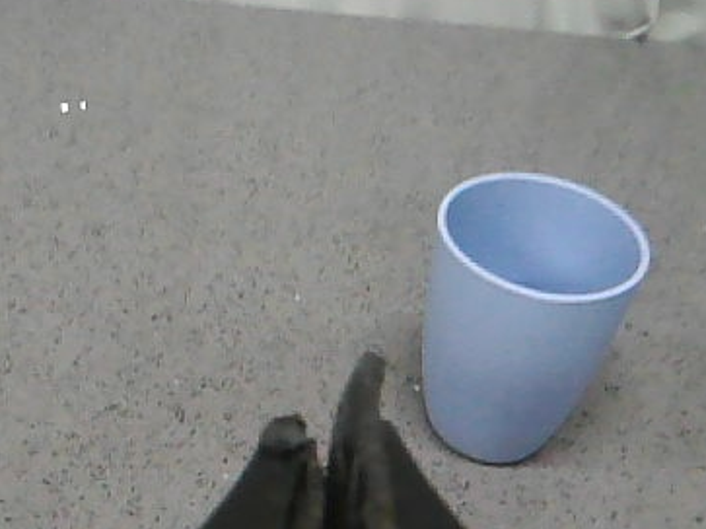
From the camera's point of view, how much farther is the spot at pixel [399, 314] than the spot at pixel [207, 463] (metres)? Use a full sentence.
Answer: The depth of the spot at pixel [399, 314] minus the depth of the spot at pixel [207, 463] comes out to 0.085 metres.
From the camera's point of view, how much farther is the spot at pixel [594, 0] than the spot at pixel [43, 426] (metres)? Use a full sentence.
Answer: The depth of the spot at pixel [594, 0] minus the depth of the spot at pixel [43, 426] comes out to 0.361 metres.
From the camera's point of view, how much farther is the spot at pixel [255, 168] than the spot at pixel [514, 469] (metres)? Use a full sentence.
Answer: The depth of the spot at pixel [255, 168] minus the depth of the spot at pixel [514, 469] comes out to 0.155 metres.
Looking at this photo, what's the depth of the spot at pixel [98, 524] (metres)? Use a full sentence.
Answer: Seen from the camera, the spot at pixel [98, 524] lies at a depth of 0.357 metres.
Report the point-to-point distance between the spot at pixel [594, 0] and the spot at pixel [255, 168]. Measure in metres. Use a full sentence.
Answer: Measured point to point, the spot at pixel [594, 0] and the spot at pixel [255, 168] are 0.347 metres apart.
